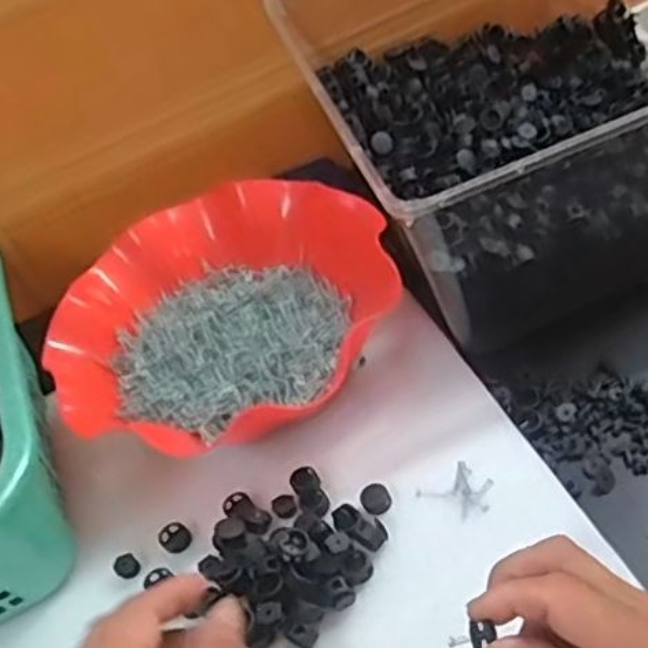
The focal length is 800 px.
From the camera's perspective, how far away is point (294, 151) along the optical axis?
744mm

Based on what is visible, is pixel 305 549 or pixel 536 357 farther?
pixel 536 357

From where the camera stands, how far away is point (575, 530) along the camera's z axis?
40.6 centimetres

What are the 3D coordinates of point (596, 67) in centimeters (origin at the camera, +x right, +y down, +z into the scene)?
(22.9, -21.1, 68.1)

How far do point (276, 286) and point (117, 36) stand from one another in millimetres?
230

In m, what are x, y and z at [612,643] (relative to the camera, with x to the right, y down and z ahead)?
(0.111, 0.123, 0.281)

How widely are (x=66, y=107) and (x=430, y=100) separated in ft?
0.905

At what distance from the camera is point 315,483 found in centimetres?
48.4

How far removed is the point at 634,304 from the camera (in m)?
0.525

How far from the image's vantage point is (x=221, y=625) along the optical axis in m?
0.365

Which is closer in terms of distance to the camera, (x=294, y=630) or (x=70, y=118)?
(x=294, y=630)

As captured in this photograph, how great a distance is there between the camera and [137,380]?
55.1 centimetres

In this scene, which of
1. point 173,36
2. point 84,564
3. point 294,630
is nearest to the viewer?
point 294,630

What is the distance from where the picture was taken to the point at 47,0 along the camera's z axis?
649 mm

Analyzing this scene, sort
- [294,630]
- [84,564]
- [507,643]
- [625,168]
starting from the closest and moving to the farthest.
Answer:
[507,643] → [294,630] → [84,564] → [625,168]

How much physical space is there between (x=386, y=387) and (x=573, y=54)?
14.54 inches

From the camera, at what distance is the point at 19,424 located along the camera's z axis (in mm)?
455

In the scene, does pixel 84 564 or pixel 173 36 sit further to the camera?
pixel 173 36

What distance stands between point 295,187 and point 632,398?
0.918 feet

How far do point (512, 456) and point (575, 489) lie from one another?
4.2 cm

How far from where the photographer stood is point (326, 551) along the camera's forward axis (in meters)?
0.438

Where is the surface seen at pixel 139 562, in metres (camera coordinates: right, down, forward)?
(-0.109, 0.144, 0.487)

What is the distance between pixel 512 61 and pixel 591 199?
7.80 inches
